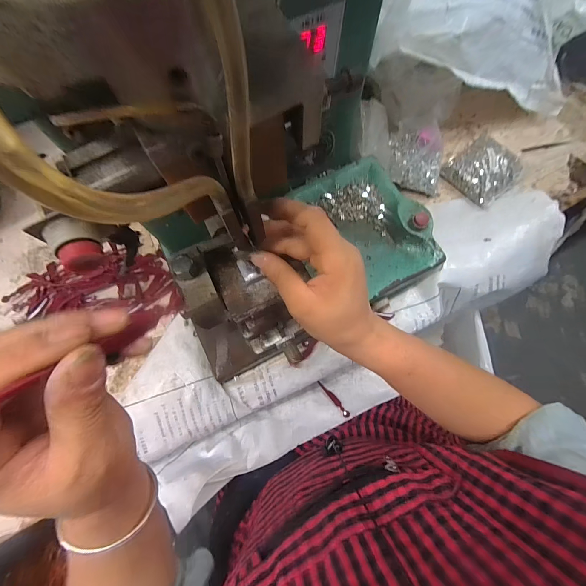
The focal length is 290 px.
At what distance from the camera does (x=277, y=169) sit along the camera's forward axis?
180mm

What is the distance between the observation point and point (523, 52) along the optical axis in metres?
0.443

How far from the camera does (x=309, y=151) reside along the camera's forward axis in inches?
14.48

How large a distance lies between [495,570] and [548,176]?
0.593 metres

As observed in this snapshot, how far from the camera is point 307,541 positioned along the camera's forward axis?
229 millimetres

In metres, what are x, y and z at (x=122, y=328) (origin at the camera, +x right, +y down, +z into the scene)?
(-0.078, 0.016, 0.134)

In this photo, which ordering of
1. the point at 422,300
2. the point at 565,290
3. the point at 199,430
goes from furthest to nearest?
1. the point at 565,290
2. the point at 422,300
3. the point at 199,430

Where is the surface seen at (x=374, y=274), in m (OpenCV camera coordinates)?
(0.110, -0.026, 0.395)

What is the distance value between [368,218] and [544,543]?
0.359m

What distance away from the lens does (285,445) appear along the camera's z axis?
1.401ft

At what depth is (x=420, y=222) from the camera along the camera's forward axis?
1.294 ft

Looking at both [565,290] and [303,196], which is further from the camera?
[565,290]

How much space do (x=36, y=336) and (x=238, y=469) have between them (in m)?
0.390

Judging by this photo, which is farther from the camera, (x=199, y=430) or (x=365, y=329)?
(x=199, y=430)

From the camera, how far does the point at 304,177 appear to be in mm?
418

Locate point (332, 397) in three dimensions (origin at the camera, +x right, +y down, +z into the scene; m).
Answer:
(0.067, 0.176, 0.491)

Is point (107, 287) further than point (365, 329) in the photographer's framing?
Yes

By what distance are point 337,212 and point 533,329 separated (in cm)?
128.4

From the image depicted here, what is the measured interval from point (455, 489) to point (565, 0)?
26.68 inches

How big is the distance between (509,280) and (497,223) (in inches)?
3.50

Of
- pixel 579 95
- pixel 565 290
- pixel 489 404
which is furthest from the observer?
pixel 565 290

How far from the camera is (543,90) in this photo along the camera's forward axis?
487 mm

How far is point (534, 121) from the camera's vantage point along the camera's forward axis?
55.4cm
